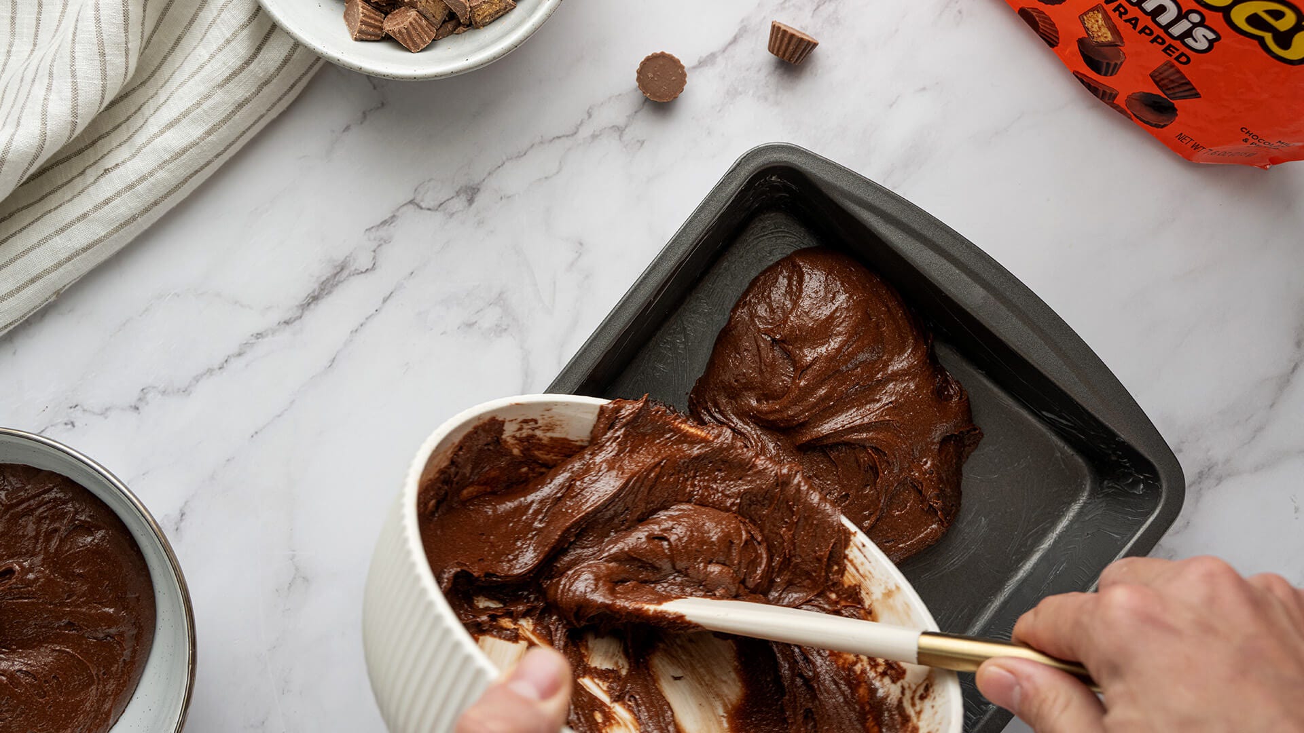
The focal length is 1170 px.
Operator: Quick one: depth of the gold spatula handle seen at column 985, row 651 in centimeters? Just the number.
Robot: 38.2
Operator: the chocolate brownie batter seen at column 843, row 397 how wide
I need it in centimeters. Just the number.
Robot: 8.5
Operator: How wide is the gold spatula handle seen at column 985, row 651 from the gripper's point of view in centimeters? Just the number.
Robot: 1.1
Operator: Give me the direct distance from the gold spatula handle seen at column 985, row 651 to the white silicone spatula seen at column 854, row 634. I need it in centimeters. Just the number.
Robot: 4.5
